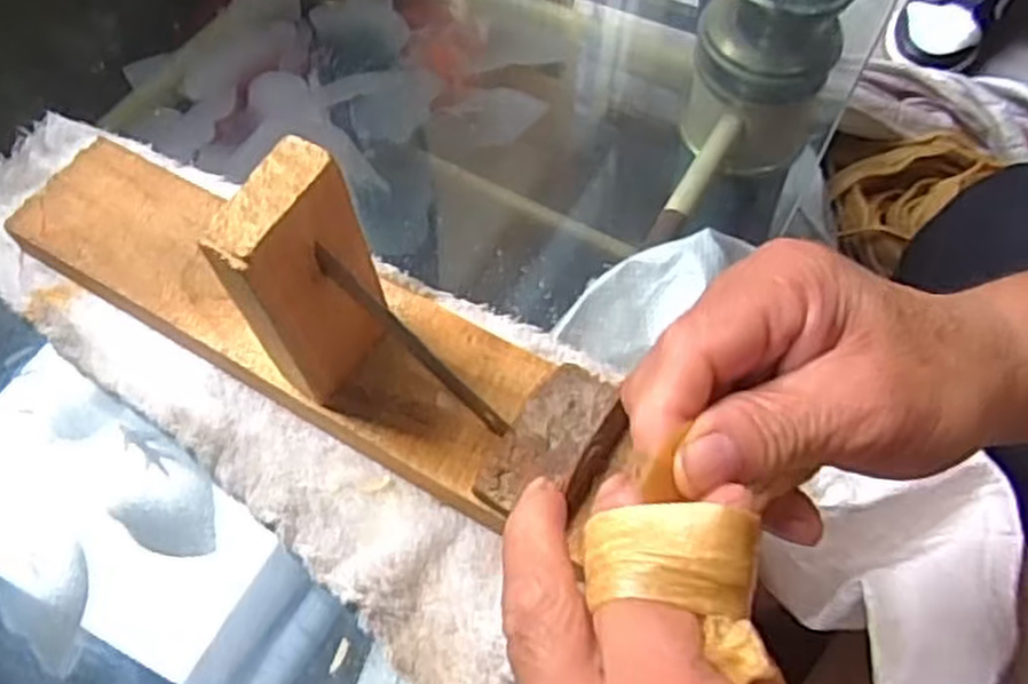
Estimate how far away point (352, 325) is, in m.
0.285
